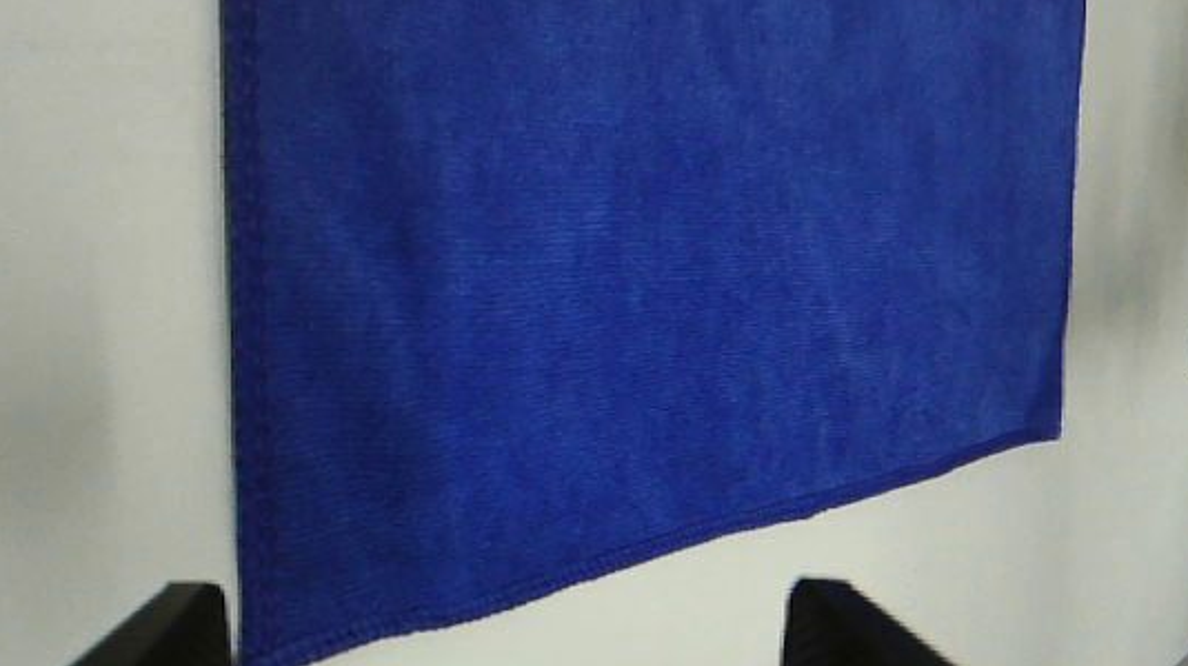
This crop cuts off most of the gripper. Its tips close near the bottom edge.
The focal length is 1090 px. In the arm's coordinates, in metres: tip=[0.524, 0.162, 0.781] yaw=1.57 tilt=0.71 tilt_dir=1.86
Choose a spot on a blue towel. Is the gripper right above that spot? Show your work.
Blue towel: at (649, 203)
Where the gripper would land: (250, 527)
Error right in the image ≈ 0.092 m
Error up in the image ≈ 0.048 m
Image right, in the arm's axes = (cos(yaw), sin(yaw)) = (cos(1.57), sin(1.57)) = (0.001, 1.000)
Image up, in the arm's axes = (-sin(yaw), cos(yaw)) = (-1.000, 0.001)
Move = error right × image right + error up × image up = 0.092 × (0.001, 1.000) + 0.048 × (-1.000, 0.001) = (-0.048, 0.092) m
Target = tip + move = (0.524, 0.162) + (-0.048, 0.092) = (0.476, 0.254) m
Length of the move = √((-0.048)² + 0.092²) = 0.104 m
Lined up (within 0.02 m)? 0.104 ≥ 0.02, so no
